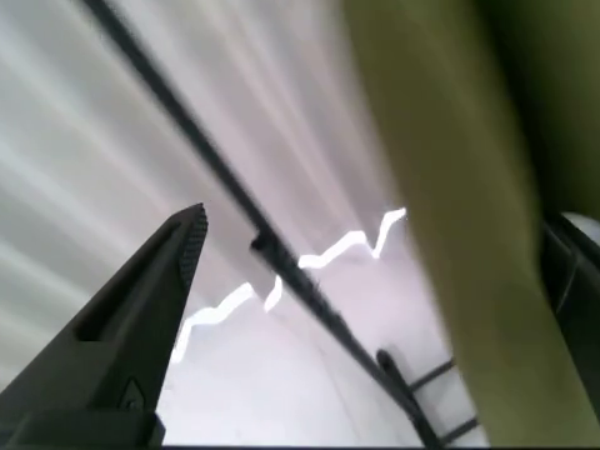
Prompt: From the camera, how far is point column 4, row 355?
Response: The depth is 117.7 centimeters.

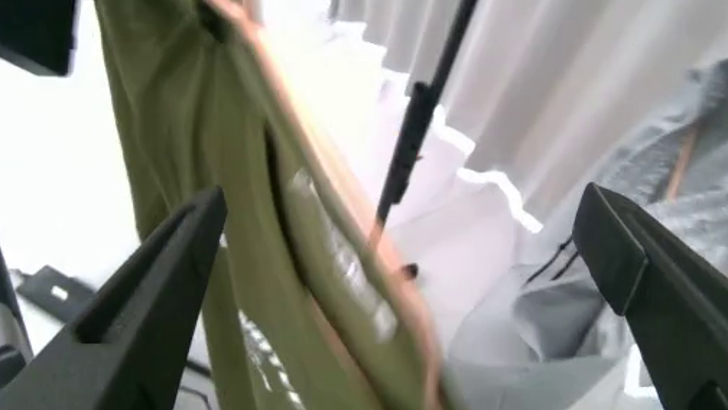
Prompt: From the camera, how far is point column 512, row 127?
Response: The depth is 141.7 centimeters.

